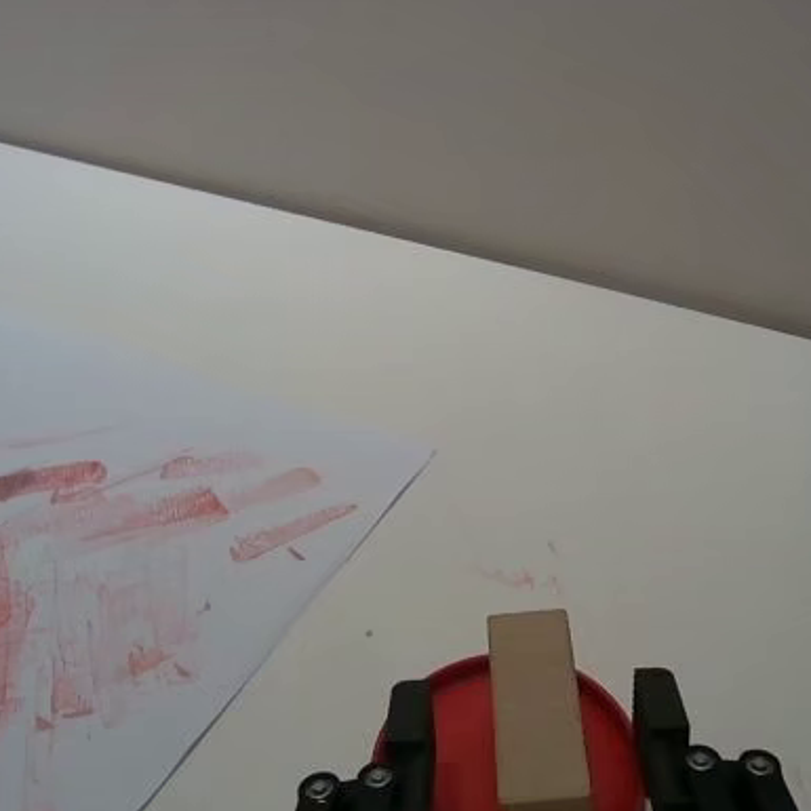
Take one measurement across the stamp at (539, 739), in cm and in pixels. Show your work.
Real span ≈ 1.8 cm
Edges: (495, 743), (585, 735)
Span in pixels = √((585 − 495)² + (743 − 735)²) = 90 px
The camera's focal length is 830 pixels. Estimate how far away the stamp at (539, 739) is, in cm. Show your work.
Distance = focal length × real span ÷ span in pixels = 830 × 1.8 ÷ 90 = 16.6 cm
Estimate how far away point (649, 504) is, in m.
0.285
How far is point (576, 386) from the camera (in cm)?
33.2
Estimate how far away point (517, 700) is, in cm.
16.6
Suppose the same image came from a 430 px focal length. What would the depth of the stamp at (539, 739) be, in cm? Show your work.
Distance = focal length × real span ÷ span in pixels = 430 × 1.8 ÷ 90 = 8.6 cm
